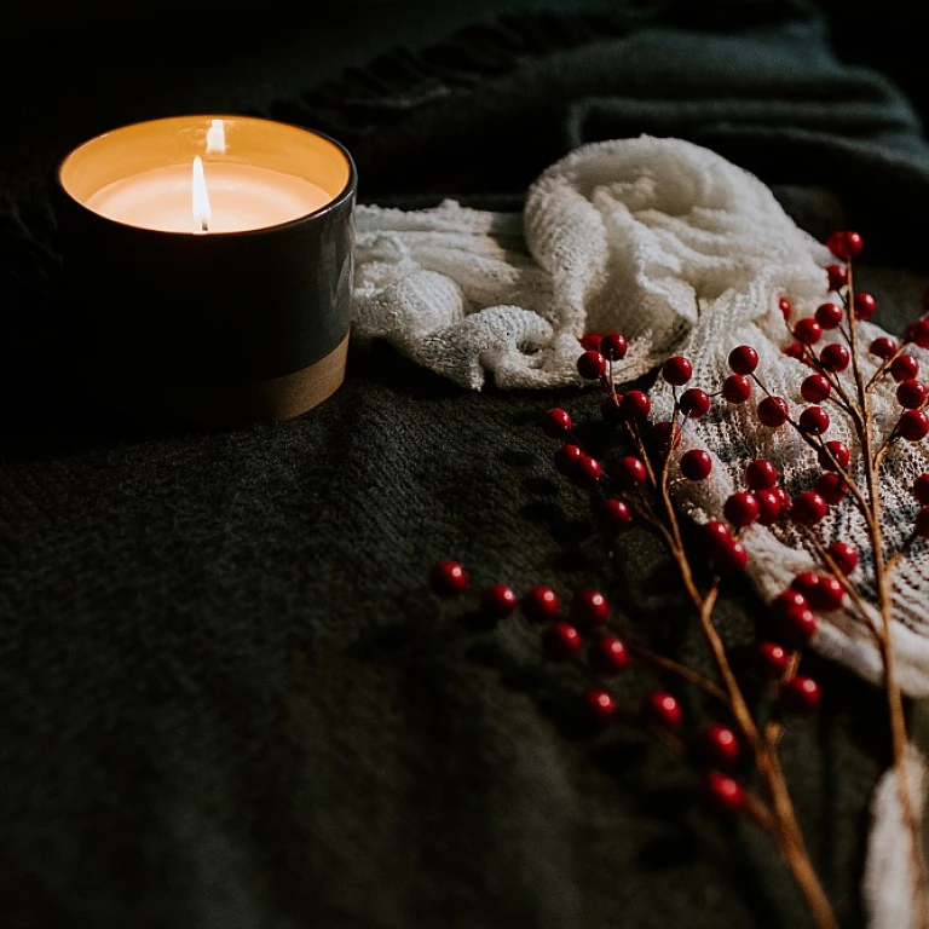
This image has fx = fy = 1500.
the gold rim of candle jar length estimate: 9.1 centimetres
the lit candle - width: 9.4 centimetres
direct distance the candle flame at (200, 197)–the gold rim of candle jar at (192, 143): 3.8 centimetres
the candle flame at (200, 197) size along longest axis: 2.3 centimetres
the candle flame at (200, 197) camera distance: 45.5 centimetres
